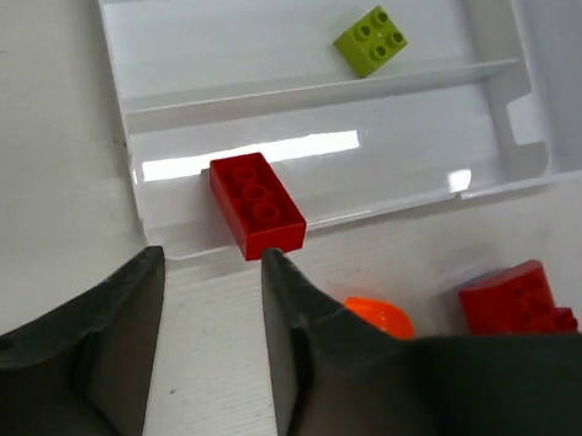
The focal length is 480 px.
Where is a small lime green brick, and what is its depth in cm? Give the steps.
Pixel: (371, 43)
Endpoints: (348, 60), (393, 25)
Apparent size = √((393 − 348)² + (60 − 25)²) = 57 px
Real size ≈ 3.6 cm
Depth = focal length × real size ÷ apparent size = 480 × 3.6 ÷ 57 = 30.3 cm
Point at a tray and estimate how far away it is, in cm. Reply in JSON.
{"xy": [226, 10], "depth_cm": 30.1}
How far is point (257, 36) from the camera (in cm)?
30.4
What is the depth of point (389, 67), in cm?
32.6
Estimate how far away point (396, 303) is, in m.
0.32
